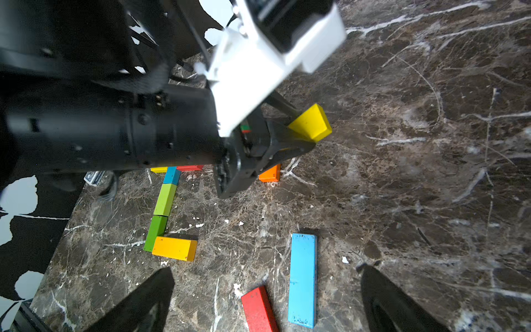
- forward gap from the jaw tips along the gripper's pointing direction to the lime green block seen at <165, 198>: 24.2 centimetres
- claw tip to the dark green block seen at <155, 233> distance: 33.1 centimetres
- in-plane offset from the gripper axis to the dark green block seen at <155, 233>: left by 20.5 centimetres, then down by 16.6 centimetres
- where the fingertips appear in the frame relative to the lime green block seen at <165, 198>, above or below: below
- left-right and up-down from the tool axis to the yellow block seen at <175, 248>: left by 14.9 centimetres, then down by 16.0 centimetres
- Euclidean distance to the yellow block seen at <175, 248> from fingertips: 27.2 centimetres
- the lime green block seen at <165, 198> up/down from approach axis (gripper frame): down by 12.3 centimetres
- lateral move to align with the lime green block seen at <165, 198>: left by 19.5 centimetres
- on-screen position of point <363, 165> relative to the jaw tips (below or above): above
